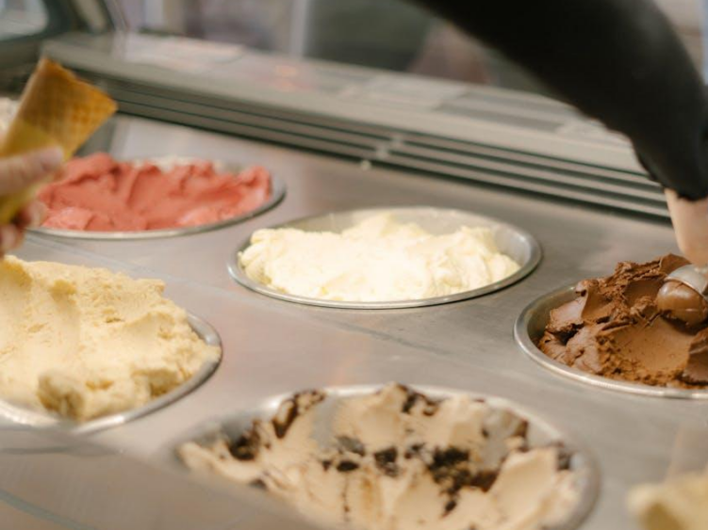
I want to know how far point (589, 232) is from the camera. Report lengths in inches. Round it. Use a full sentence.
The camera is separated from point (589, 232) by 44 inches.
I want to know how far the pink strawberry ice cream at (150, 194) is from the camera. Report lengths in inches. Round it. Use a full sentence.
The camera is separated from the pink strawberry ice cream at (150, 194) by 48 inches.
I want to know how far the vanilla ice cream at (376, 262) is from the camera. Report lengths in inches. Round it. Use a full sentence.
The camera is separated from the vanilla ice cream at (376, 262) by 42 inches.
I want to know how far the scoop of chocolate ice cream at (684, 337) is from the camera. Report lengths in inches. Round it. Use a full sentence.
The camera is separated from the scoop of chocolate ice cream at (684, 337) by 37 inches.
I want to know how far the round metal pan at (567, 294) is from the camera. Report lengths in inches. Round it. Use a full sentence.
The camera is separated from the round metal pan at (567, 294) by 40 inches.
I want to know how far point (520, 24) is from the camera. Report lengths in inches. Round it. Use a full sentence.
The camera is separated from point (520, 24) by 30 inches.
